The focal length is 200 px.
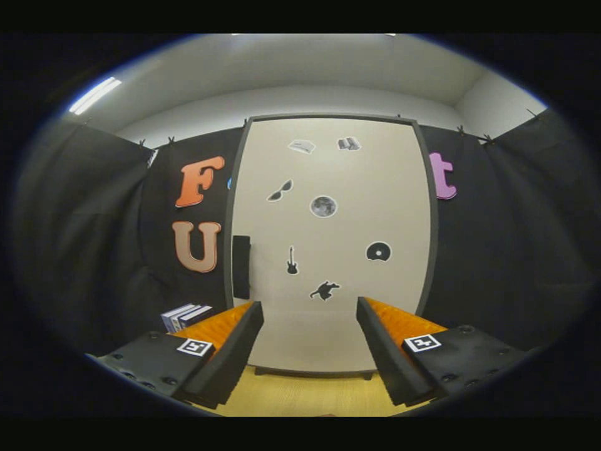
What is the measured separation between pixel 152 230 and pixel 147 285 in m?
0.386

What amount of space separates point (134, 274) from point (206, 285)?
0.497 m

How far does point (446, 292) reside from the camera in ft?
2.335

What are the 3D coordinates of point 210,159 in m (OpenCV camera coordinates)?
(-0.509, -0.428, 1.022)

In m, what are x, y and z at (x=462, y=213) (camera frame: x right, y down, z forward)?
(0.757, -0.076, 0.746)

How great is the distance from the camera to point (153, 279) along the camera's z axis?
38.04 inches

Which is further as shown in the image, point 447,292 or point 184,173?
point 184,173

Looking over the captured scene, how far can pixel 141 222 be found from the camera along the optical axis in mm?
987

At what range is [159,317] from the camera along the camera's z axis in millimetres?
901

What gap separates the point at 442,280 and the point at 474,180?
2.026ft

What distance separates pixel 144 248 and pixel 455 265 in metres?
1.673

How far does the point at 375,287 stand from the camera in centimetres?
31.7

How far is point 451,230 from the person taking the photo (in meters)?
0.744

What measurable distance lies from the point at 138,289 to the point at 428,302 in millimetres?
1532

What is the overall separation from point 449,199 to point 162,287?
1.629 meters

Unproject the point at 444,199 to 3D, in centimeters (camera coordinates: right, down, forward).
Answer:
(65.6, -14.5, 76.5)

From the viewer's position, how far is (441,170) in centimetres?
78.6

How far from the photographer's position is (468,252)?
2.355 feet

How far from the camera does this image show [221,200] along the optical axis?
97.4 centimetres

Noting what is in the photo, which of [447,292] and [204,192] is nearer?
[447,292]
